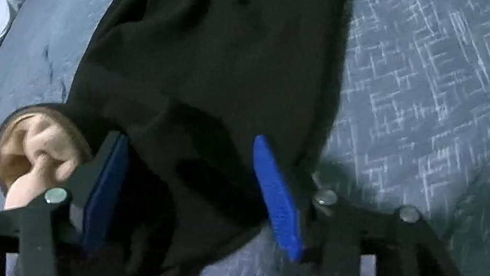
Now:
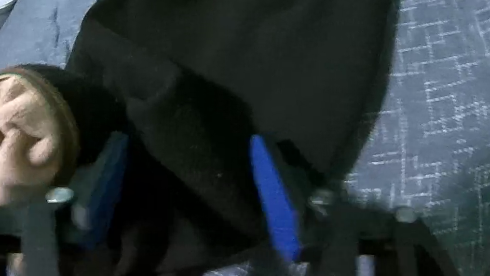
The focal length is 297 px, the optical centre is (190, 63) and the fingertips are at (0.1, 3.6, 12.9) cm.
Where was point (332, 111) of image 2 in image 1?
[295, 123]
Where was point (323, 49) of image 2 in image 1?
[287, 73]
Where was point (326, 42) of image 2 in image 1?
[289, 67]
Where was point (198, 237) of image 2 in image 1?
[198, 233]
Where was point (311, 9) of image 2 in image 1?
[278, 40]
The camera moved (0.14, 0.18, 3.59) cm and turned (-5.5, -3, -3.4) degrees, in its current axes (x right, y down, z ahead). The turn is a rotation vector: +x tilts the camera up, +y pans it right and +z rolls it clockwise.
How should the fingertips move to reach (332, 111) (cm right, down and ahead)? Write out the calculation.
Match in image 1: (295, 123)
Lens distortion: too large to triangulate
Estimated depth ≈ 12.0 cm
Right of the camera ≈ 6.3 cm
Down from the camera ≈ 2.1 cm
From the fingertips = (right, down, depth) - fingertips = (6.3, 2.1, 12.0) - (0.1, 3.6, 12.9) = (6.2, -1.5, -0.9) cm
Would closing now pinch that exact spot? no
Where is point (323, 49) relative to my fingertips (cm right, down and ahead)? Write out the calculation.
Match in image 1: (287, 73)
Lens distortion: too large to triangulate
Estimated depth ≈ 13.2 cm
Right of the camera ≈ 6.4 cm
Down from the camera ≈ -0.7 cm
From the fingertips = (right, down, depth) - fingertips = (6.4, -0.7, 13.2) - (0.1, 3.6, 12.9) = (6.3, -4.3, 0.3) cm
Would closing now pinch that exact spot? no
